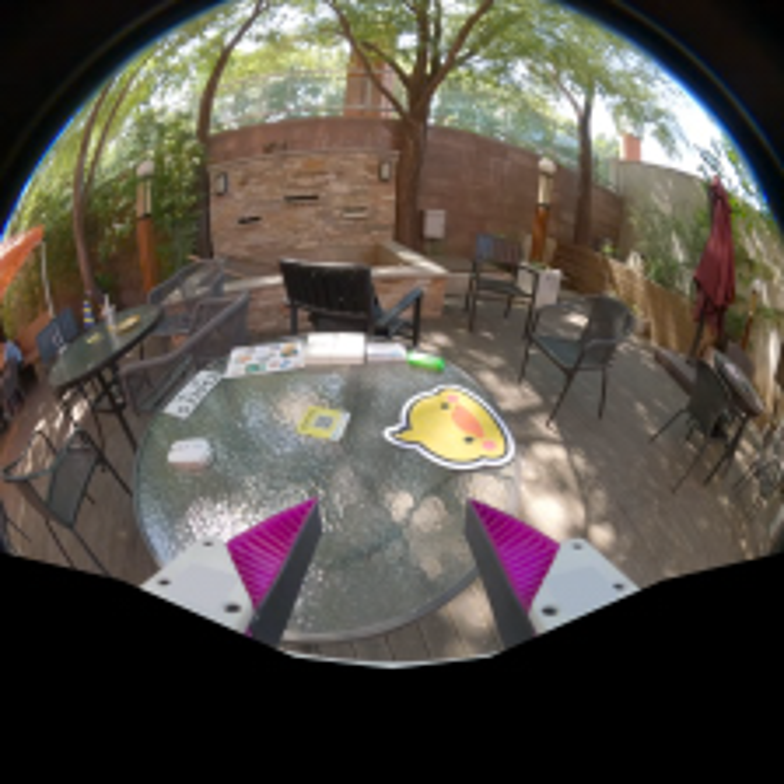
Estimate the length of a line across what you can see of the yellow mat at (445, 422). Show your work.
True span ~ 24.1 cm
Endpoints: (405, 404), (513, 454)
Span in pixels = sqrt((513 - 405)**2 + (454 - 404)**2) = 119 px
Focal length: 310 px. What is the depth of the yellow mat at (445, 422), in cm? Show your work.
Depth = focal length * true span / span in pixels = 310 * 24.1 / 119 = 62.8 cm
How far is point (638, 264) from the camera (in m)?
4.003
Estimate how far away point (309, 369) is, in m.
0.736
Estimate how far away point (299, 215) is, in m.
3.518
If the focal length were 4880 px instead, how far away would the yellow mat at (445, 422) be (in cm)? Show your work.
Depth = focal length * true span / span in pixels = 4880 * 24.1 / 119 = 988.3 cm
